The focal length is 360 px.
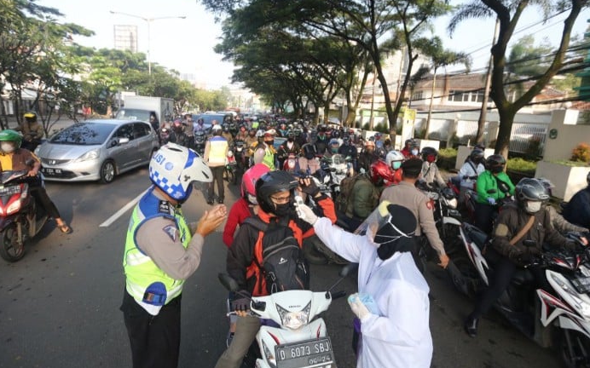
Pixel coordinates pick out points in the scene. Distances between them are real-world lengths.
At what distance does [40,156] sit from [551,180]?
12.7 meters

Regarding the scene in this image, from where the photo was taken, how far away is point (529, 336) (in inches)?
129

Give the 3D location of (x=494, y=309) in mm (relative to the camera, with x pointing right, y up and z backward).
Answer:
(2315, -1464, -4169)

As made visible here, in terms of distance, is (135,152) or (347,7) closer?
(135,152)

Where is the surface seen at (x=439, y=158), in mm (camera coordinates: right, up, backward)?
(6097, 1057, -15223)

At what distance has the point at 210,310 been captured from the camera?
12.1 feet

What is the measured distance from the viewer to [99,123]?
979cm

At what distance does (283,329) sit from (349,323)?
1816 millimetres

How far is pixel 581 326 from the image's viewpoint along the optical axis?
2.82m

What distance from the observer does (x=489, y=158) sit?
525 cm

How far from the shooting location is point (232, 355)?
2240mm

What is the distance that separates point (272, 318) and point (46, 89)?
13245mm

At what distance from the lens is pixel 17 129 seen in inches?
362

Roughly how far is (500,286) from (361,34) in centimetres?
1828

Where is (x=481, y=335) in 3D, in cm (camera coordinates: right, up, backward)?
(189, -153, -362)

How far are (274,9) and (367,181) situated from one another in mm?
10978

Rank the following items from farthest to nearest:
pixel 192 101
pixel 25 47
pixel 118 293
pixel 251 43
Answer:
pixel 192 101, pixel 251 43, pixel 25 47, pixel 118 293

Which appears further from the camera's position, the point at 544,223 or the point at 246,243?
the point at 544,223

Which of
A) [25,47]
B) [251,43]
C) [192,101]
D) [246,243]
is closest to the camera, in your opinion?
[246,243]

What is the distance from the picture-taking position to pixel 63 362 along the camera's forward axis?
2822 millimetres

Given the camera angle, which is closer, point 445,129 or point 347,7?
point 347,7

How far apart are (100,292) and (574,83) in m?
53.2

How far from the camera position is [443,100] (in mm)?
48722
